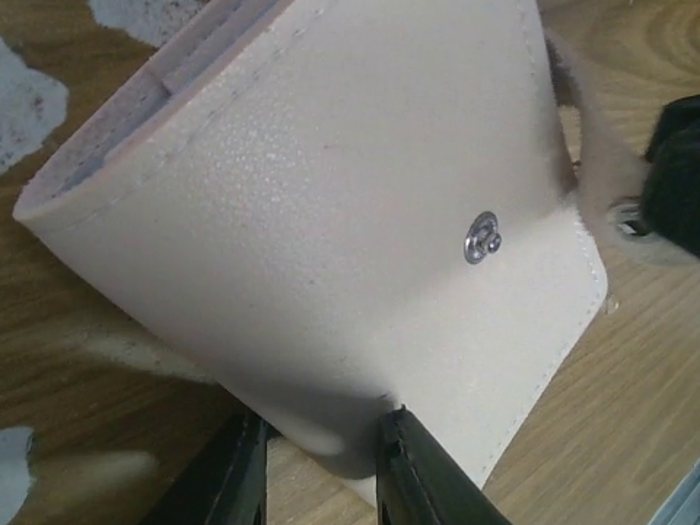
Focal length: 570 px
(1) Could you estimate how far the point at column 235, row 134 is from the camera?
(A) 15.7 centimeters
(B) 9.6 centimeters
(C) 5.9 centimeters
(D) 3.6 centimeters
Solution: (C)
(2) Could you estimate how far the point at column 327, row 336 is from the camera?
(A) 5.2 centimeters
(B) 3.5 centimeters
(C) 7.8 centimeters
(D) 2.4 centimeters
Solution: (C)
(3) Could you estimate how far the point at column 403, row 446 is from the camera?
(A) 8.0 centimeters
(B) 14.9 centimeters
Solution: (A)
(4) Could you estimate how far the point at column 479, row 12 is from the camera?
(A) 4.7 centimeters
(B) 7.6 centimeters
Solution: (B)
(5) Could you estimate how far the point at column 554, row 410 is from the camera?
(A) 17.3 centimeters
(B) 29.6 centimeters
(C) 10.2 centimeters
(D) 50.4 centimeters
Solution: (A)
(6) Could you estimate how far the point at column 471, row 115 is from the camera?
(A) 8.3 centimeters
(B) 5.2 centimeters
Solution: (A)
